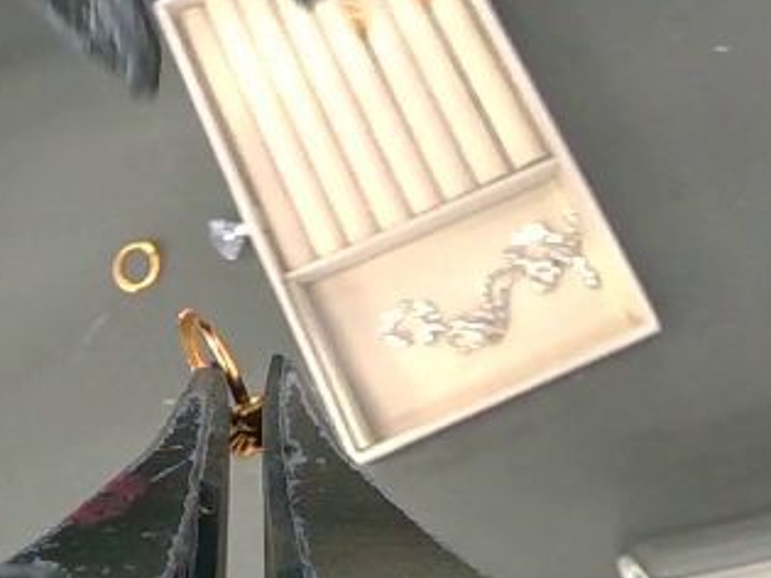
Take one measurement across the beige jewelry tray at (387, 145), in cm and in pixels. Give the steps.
True size ≈ 13.4 cm
Opposite edges: (253, 239), (538, 97)
Size in pixels = √((538 - 253)² + (239 - 97)²) = 318 px
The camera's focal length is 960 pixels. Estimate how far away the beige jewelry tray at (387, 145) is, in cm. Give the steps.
Distance = focal length · true size / size in pixels = 960 · 13.4 / 318 = 40.5 cm
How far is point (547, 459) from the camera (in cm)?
39.8
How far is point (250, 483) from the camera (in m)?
0.099
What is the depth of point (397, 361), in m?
0.415
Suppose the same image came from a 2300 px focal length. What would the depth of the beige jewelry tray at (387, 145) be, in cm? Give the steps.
Distance = focal length · true size / size in pixels = 2300 · 13.4 / 318 = 96.9 cm
